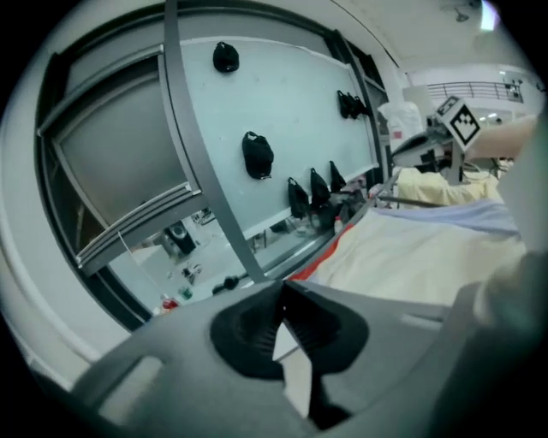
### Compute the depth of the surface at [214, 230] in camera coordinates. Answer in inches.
The depth is 24.3 inches.

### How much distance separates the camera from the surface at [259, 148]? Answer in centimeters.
Its depth is about 54.5 centimeters.

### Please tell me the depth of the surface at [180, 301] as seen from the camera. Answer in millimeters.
About 675 millimeters.

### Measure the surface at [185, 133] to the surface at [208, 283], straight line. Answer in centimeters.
Close to 89.0 centimeters.

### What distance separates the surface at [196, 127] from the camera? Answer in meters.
Roughly 0.391 meters.

